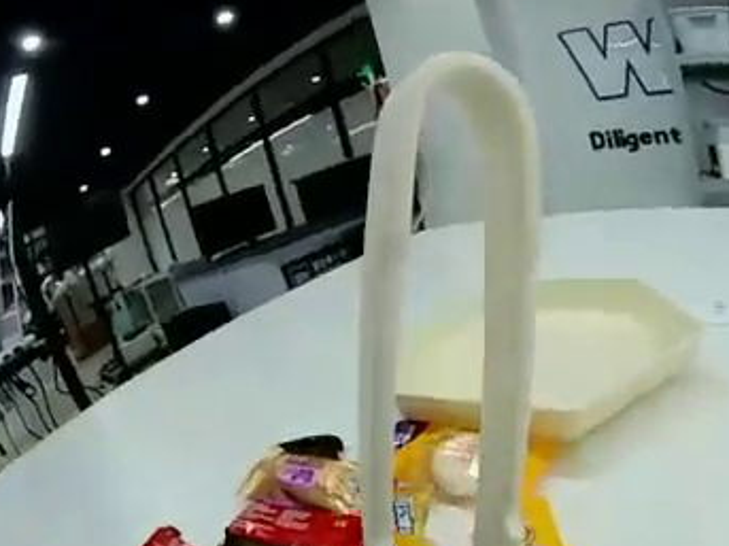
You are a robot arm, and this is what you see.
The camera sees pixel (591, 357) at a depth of 0.26 m.
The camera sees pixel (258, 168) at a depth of 4.53 m.
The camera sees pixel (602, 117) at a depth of 2.17 m.
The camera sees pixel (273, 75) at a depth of 4.07 m.
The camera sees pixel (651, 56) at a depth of 1.88 m.
